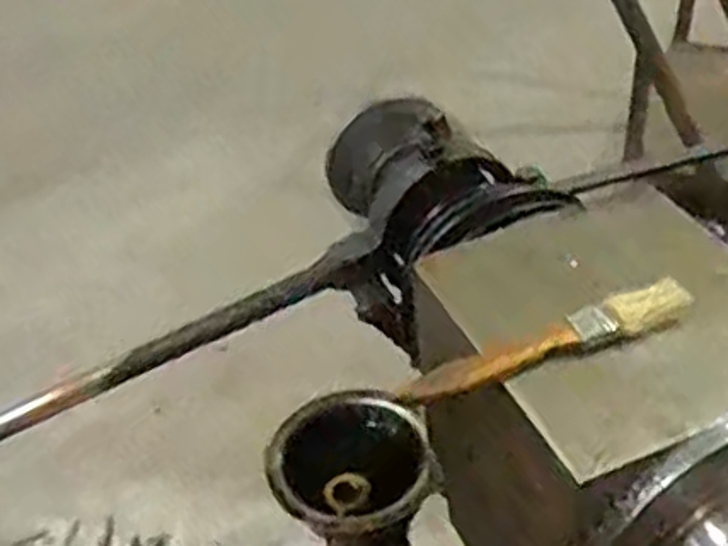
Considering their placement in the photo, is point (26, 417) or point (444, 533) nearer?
point (26, 417)

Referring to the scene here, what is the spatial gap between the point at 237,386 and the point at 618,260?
4.325 ft

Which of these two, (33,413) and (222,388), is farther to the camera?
(222,388)

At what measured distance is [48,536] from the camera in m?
1.680

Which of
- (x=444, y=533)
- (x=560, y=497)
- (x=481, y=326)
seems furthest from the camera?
(x=444, y=533)

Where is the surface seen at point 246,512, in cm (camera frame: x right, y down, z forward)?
(-21.3, 43.2, 174.6)

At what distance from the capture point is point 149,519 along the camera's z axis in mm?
1725

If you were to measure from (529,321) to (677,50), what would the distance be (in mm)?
2233

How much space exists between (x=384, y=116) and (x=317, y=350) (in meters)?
1.091

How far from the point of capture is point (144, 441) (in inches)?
68.75

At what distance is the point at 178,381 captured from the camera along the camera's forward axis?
1.717m

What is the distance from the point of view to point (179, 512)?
1.735m

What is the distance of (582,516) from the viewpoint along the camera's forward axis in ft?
1.404

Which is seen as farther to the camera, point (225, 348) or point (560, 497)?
point (225, 348)

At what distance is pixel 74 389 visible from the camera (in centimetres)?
62.3

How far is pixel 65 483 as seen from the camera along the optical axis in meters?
1.706

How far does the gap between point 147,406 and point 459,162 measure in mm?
1209

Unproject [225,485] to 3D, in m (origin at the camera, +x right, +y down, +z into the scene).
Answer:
(-0.268, 0.411, 1.870)

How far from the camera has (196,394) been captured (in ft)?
5.742

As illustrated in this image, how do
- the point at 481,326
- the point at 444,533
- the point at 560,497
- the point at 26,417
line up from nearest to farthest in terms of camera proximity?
the point at 560,497
the point at 481,326
the point at 26,417
the point at 444,533

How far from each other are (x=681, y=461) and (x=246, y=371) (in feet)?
4.579

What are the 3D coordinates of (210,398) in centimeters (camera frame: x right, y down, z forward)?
(-28.1, 22.9, 176.2)

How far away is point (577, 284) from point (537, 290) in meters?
0.023
